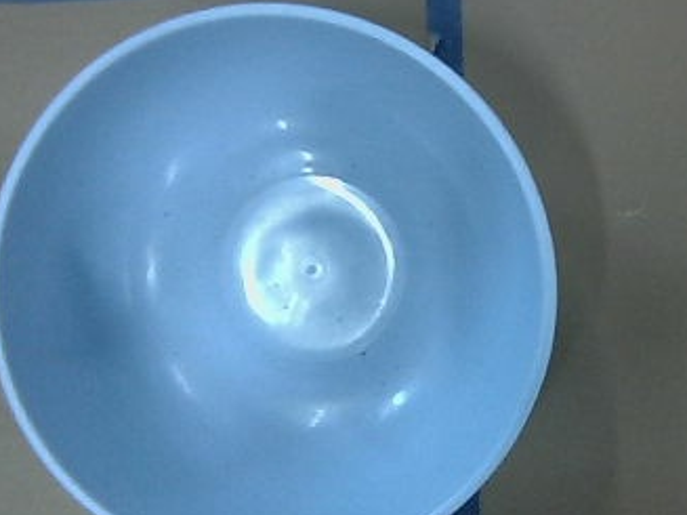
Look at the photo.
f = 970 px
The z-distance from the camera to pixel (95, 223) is 25 cm.
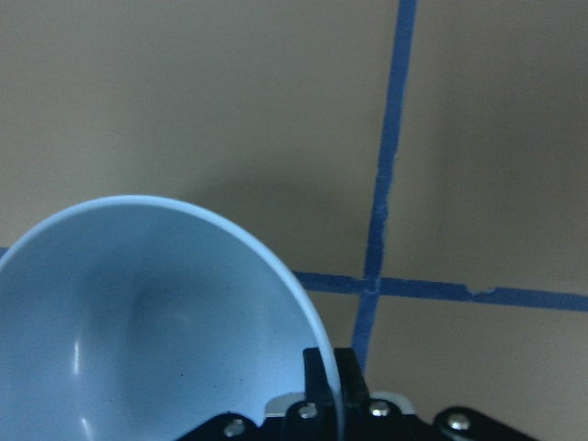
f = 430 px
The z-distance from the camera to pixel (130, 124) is 22 cm.
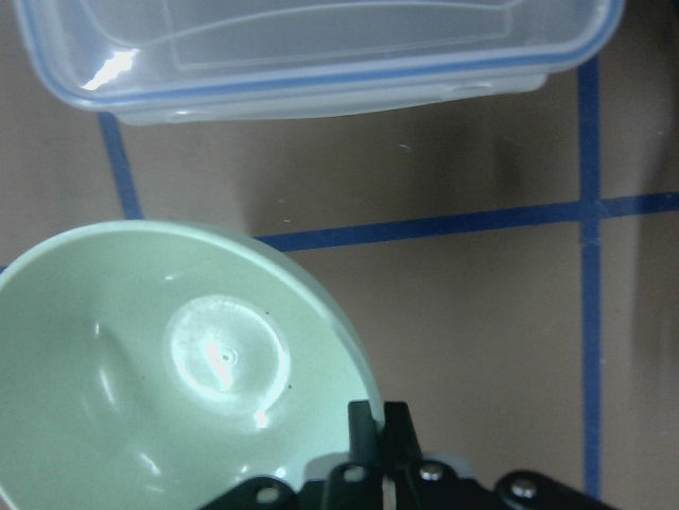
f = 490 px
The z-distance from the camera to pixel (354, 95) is 18 cm.
